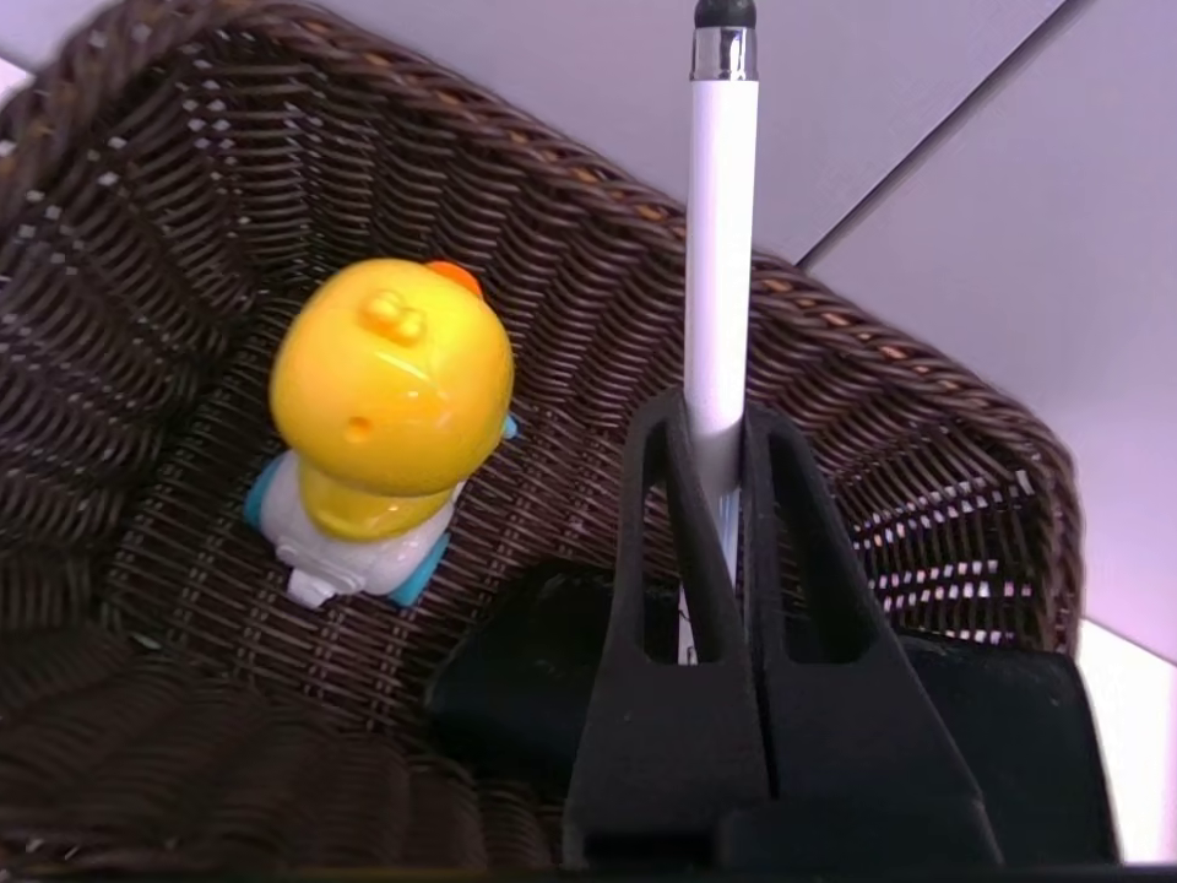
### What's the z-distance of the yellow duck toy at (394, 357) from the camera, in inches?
5.9

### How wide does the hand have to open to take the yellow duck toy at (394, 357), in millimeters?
44

